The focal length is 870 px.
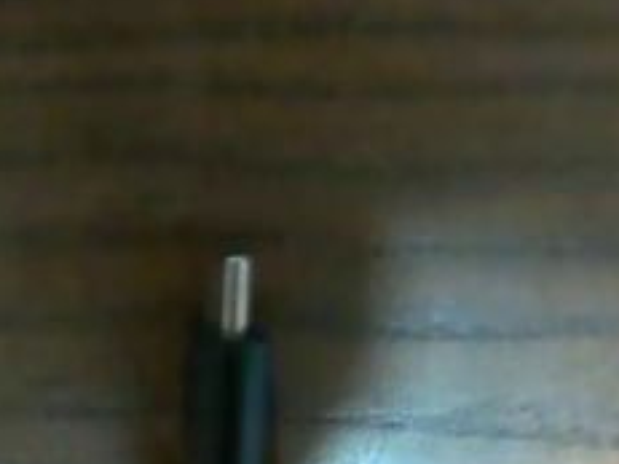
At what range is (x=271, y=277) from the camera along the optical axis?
3.34 inches

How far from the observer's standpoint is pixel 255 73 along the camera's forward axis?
7.8 cm

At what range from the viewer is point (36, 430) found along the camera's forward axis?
0.289 feet

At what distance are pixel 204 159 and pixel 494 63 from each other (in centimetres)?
2.7

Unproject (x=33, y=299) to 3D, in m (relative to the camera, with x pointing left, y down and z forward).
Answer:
(0.027, 0.007, 0.083)

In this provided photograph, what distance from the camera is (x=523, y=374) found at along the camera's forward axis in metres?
0.092

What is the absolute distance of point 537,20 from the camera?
0.079m

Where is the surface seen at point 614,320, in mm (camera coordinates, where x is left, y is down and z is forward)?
(-30, 9, 90)

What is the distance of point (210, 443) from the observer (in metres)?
0.086

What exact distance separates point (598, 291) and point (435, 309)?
1.6 cm

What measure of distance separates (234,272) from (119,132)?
0.055 ft

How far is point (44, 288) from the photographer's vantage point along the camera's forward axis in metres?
0.083

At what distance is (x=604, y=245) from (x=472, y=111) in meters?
0.019

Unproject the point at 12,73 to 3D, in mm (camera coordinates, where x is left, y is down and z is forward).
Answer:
(27, -14, 76)

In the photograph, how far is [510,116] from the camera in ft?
0.269

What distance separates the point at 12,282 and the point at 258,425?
0.028 m

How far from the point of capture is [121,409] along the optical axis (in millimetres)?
88
